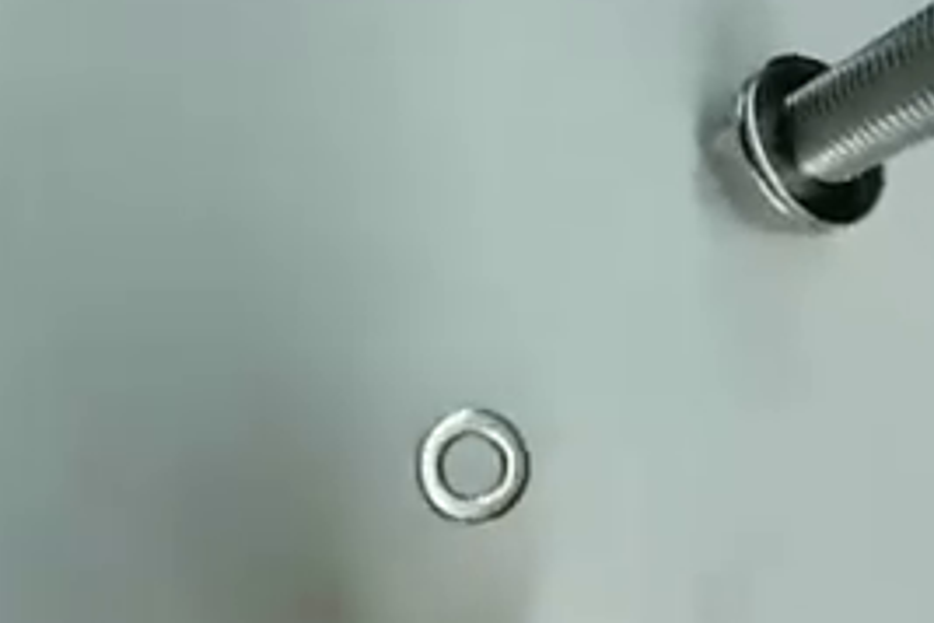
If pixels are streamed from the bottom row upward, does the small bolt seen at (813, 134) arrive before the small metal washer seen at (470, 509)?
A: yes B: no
B
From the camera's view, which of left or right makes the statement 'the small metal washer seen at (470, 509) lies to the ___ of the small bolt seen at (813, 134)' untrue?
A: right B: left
A
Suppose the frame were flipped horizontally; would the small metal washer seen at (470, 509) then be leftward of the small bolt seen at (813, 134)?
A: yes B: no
B
